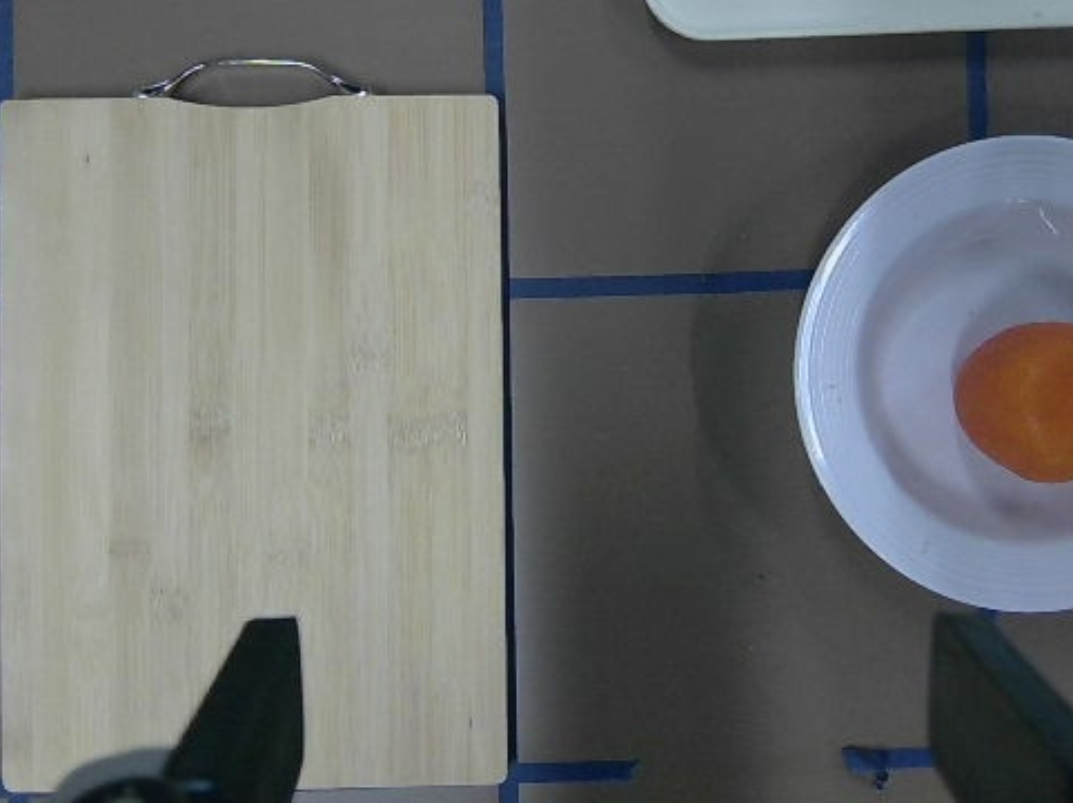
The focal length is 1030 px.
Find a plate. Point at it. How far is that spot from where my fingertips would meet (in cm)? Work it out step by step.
Where the fingertips would meet: at (606, 643), depth ~ 16.0 cm
Plate: at (1014, 230), depth ~ 50.1 cm
Forward = object depth - fingertip depth = 50.1 - 16.0 = 34.1 cm
Right of the fingertips ~ 22.4 cm
Down from the fingertips ~ -7.8 cm
Total distance = sqrt(forward**2 + right**2 + down**2) = sqrt(34.1**2 + 22.4**2 + (-7.8)**2) = 41.5 cm
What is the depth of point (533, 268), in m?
0.52
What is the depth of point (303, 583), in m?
0.51
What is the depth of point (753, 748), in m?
0.51
